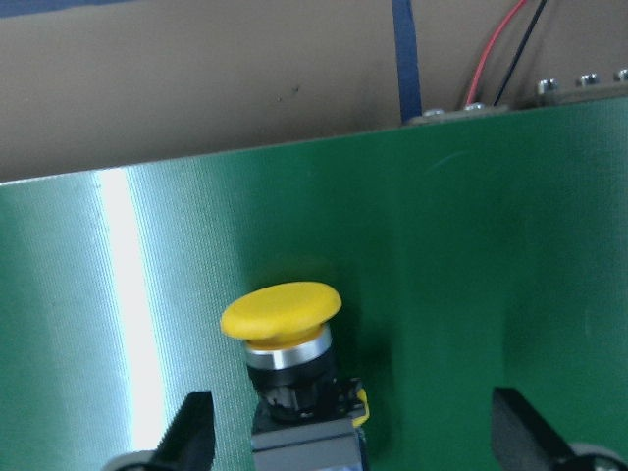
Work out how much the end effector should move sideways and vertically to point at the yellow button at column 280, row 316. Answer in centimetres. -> 2.3 cm left / 3.5 cm up
